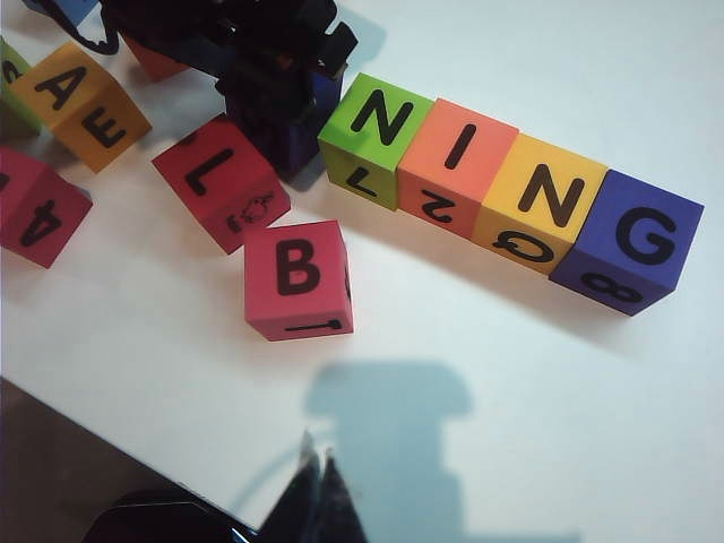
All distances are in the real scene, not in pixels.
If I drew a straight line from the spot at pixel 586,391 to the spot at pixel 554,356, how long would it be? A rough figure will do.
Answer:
approximately 1 inch
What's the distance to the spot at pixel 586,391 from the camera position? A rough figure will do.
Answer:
approximately 11 inches
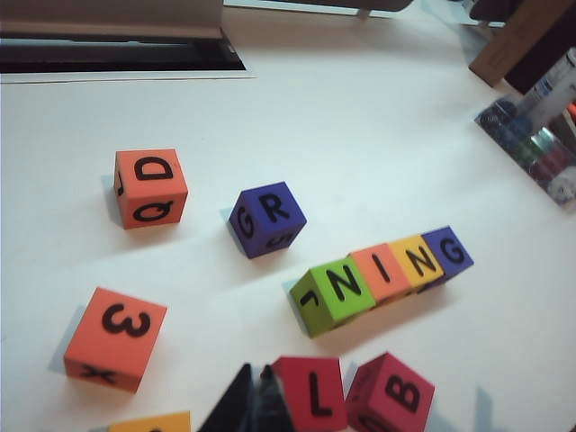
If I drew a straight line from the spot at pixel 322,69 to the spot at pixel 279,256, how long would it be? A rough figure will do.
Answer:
approximately 14 inches
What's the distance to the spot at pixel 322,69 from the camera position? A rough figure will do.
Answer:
approximately 25 inches
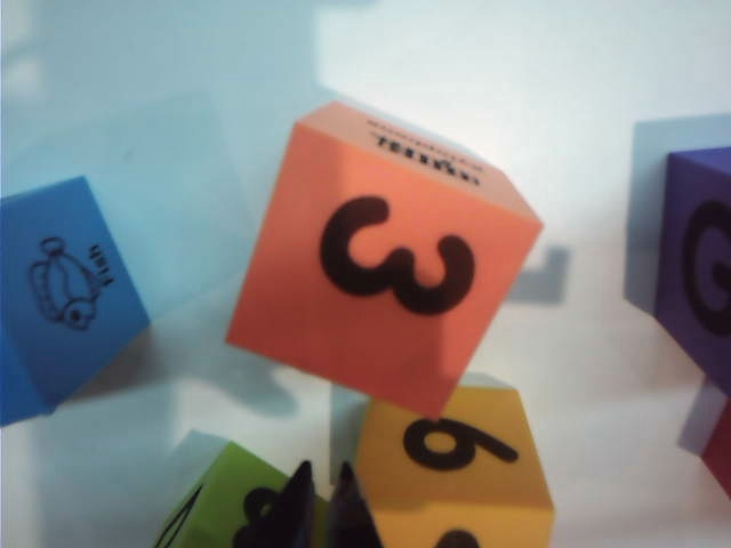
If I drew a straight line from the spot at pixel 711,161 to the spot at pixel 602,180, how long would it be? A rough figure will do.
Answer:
approximately 1 inch
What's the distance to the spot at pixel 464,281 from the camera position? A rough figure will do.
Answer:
approximately 4 inches
